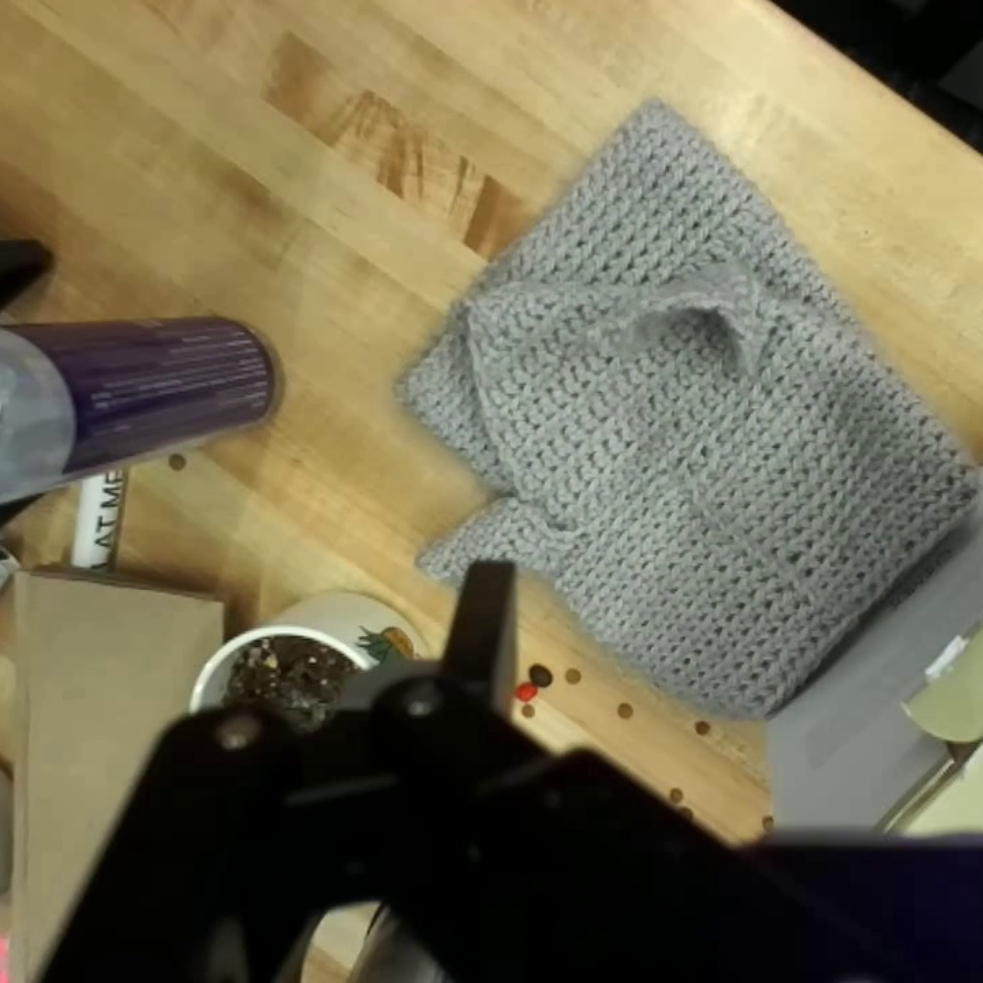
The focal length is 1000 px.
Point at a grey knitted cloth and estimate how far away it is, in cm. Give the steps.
Pixel: (654, 384)
Edge pixels: (546, 576), (827, 286)
Apparent size = sqrt((827 - 546)**2 + (576 - 286)**2) = 404 px
Physical size ~ 14.7 cm
Depth = focal length * physical size / apparent size = 1000 * 14.7 / 404 = 36.4 cm
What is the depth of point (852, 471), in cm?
34.9
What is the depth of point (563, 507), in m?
0.37
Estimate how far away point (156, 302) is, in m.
0.41
